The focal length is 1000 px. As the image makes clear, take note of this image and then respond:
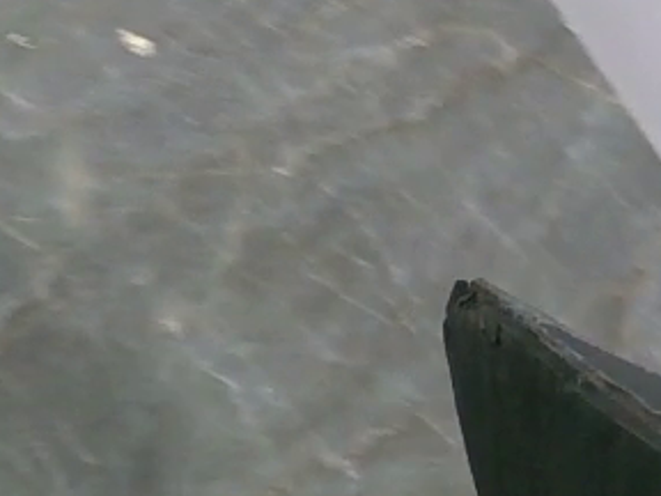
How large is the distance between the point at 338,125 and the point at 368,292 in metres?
0.053

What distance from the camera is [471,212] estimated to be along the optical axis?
30.8 centimetres

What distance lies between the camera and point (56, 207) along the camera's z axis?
256mm

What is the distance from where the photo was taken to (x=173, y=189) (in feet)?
0.891

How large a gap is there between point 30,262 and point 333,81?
11.1 centimetres

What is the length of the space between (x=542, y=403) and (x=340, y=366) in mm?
157

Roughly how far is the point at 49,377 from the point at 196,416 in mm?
38

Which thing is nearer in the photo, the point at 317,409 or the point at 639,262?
the point at 317,409

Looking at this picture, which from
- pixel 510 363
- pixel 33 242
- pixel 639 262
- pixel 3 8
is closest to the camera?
pixel 510 363

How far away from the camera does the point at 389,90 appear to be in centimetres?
31.3

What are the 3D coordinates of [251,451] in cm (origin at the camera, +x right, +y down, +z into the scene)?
(-2.1, 5.1, 25.4)

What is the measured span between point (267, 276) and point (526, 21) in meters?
0.139

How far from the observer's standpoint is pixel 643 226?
0.331m

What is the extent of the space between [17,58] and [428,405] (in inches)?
5.83

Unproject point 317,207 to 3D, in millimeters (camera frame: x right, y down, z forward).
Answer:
(-5, -12, 287)

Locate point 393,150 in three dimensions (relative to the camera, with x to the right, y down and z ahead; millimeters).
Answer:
(18, -30, 305)

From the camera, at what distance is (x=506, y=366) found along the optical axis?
0.128 meters

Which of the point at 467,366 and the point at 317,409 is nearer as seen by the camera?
the point at 467,366

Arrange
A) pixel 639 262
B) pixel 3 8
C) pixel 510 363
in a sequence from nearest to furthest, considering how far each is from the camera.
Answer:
1. pixel 510 363
2. pixel 3 8
3. pixel 639 262

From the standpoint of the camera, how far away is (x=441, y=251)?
0.979ft

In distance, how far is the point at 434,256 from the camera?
29.7cm

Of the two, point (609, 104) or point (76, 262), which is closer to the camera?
point (76, 262)

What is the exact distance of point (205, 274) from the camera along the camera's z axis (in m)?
0.266
